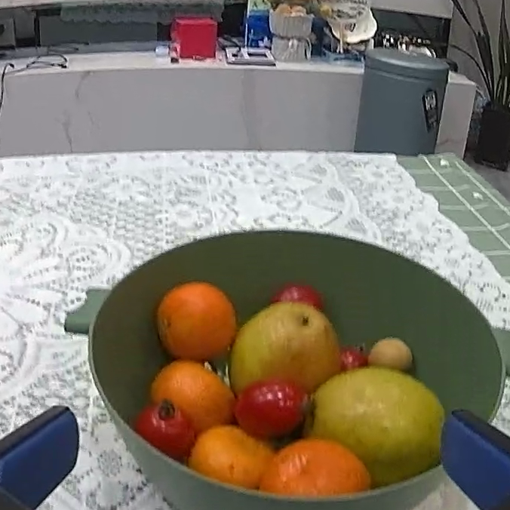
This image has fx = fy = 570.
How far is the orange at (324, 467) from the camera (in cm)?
24.2
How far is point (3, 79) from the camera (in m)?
1.496
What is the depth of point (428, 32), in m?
1.875
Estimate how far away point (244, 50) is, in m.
1.743
